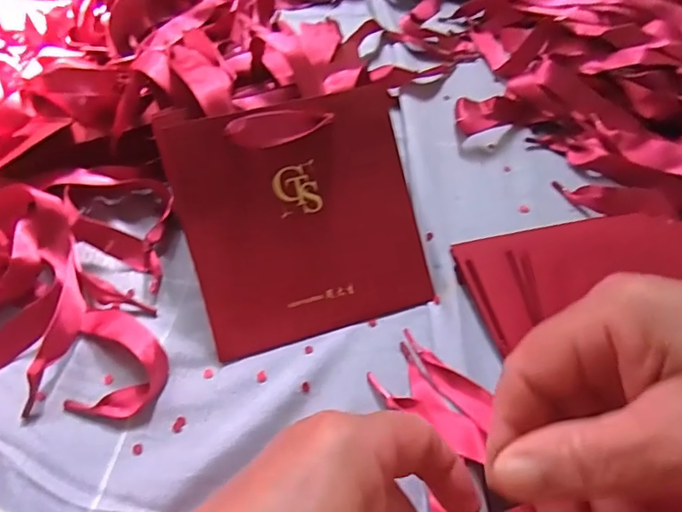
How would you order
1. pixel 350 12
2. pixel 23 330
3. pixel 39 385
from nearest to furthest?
pixel 39 385
pixel 23 330
pixel 350 12

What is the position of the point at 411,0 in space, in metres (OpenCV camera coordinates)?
(0.079, -0.288, 0.588)

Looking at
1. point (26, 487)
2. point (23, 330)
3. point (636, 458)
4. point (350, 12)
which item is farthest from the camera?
point (350, 12)

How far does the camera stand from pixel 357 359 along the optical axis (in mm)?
301

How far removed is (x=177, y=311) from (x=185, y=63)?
16.3 centimetres

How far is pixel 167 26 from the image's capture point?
429 millimetres

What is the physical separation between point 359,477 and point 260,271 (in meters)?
0.16

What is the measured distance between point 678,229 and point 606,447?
25.3cm

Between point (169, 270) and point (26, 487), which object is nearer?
point (26, 487)

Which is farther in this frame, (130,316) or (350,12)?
(350,12)

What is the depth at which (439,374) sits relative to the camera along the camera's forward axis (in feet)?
0.94

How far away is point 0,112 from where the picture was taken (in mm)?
346

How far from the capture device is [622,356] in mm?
164

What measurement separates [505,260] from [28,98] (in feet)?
1.14

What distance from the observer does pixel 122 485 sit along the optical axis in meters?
0.25

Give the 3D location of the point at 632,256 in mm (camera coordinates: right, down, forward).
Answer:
(175, 0, 323)

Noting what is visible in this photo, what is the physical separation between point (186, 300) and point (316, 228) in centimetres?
9.5

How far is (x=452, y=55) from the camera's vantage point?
510mm

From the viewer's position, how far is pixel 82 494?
0.25m

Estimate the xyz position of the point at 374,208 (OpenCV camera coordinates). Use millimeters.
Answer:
(21, -29, 321)

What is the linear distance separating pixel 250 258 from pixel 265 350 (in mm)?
55

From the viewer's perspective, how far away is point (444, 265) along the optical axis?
1.103 feet
